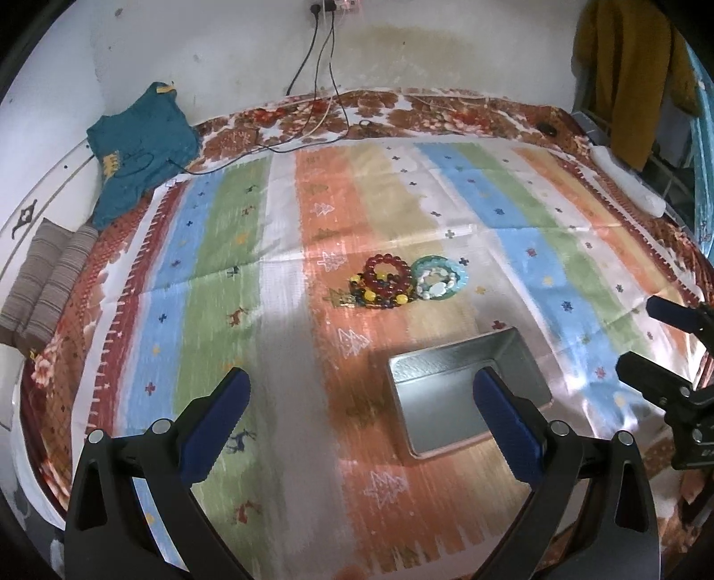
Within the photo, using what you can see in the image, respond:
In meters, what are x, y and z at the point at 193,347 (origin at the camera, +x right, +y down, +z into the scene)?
(-0.219, 0.069, 0.305)

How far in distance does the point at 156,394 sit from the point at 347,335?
26.1 cm

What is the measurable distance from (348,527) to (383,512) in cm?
3.4

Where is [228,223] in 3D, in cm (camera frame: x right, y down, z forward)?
(-24.8, -13.1, 45.6)

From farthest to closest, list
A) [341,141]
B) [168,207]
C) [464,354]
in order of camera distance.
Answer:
[341,141], [168,207], [464,354]

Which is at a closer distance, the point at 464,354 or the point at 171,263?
the point at 464,354

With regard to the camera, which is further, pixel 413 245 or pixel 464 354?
pixel 413 245

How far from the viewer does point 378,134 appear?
0.698 m

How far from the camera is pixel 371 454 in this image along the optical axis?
23.0 centimetres

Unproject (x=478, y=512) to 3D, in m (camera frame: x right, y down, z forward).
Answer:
(0.109, 0.204, 0.178)

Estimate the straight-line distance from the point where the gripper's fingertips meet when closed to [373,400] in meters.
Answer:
0.160

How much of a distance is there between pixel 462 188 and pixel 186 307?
552mm

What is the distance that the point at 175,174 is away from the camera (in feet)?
1.983

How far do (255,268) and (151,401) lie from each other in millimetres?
243

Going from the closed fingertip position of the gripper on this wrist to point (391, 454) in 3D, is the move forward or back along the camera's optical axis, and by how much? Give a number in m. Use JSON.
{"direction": "forward", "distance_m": 0.101}

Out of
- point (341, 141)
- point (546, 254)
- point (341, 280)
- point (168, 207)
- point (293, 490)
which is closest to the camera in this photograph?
point (293, 490)

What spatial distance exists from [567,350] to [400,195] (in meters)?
0.390

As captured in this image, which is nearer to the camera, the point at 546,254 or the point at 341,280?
the point at 341,280

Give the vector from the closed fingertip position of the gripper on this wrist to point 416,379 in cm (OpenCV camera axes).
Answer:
(5.8, 5.7, 15.0)

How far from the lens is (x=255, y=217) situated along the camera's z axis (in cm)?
46.1

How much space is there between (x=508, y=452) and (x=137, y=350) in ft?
1.443

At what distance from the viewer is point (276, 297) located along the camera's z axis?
351 mm

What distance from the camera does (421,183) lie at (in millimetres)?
524

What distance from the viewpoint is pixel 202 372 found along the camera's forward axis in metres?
0.282

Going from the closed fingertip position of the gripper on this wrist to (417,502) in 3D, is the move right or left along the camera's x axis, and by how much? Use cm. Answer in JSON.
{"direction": "right", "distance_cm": 5.2}

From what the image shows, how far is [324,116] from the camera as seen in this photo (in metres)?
0.747

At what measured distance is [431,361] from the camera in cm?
25.5
